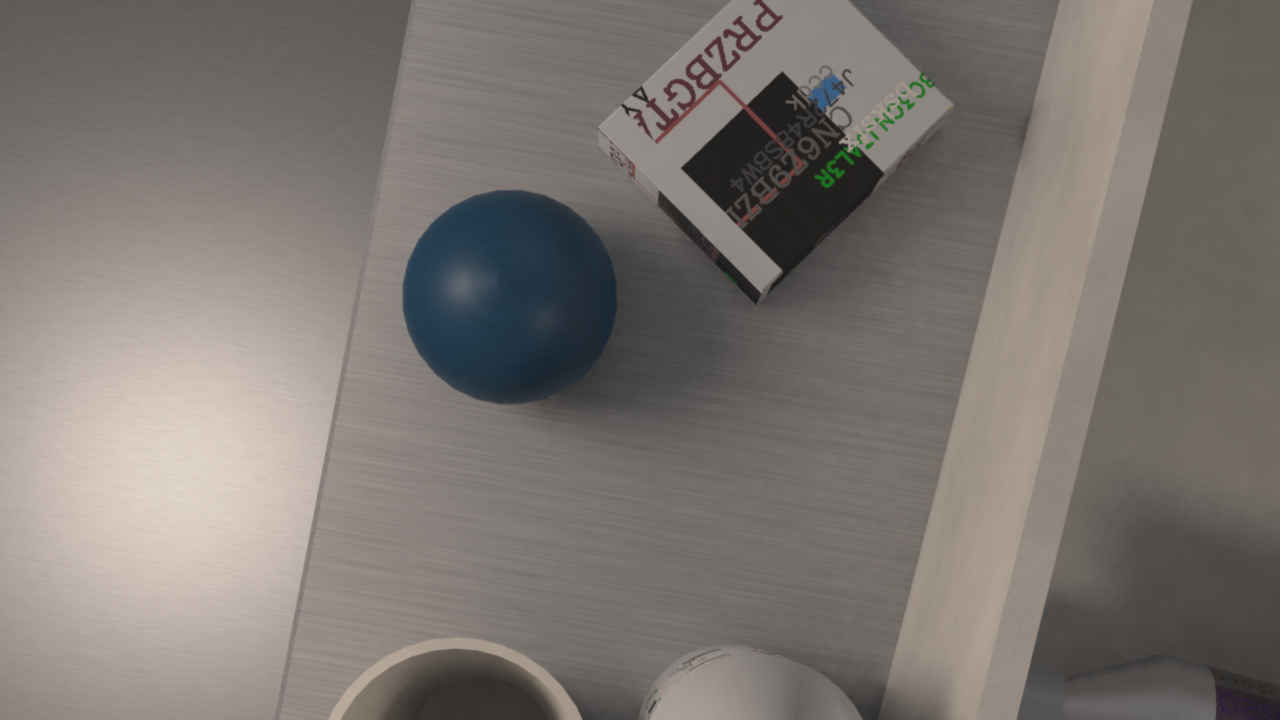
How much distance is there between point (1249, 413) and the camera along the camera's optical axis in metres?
0.67

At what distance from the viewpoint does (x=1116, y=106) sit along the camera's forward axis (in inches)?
20.71

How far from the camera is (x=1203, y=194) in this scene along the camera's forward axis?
678mm

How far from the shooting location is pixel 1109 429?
66.9 centimetres

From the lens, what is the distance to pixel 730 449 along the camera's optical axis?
0.67m

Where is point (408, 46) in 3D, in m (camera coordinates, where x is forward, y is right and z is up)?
(0.685, -0.077, 0.104)

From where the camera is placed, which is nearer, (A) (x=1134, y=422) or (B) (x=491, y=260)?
(B) (x=491, y=260)

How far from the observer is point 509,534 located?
666 millimetres

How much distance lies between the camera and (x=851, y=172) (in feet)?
2.14

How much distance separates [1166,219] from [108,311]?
87.4 centimetres

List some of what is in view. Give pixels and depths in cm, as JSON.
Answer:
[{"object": "box", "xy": [773, 131], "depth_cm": 65.4}]

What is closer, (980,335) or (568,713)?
(568,713)

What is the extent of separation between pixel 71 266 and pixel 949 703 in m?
0.97

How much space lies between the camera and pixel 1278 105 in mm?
682

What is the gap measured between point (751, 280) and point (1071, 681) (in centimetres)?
15.7

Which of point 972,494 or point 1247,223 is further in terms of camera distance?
point 1247,223

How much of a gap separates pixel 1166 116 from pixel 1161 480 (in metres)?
0.12

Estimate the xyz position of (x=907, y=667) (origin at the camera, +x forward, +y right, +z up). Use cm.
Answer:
(62.7, 8.1, -9.3)
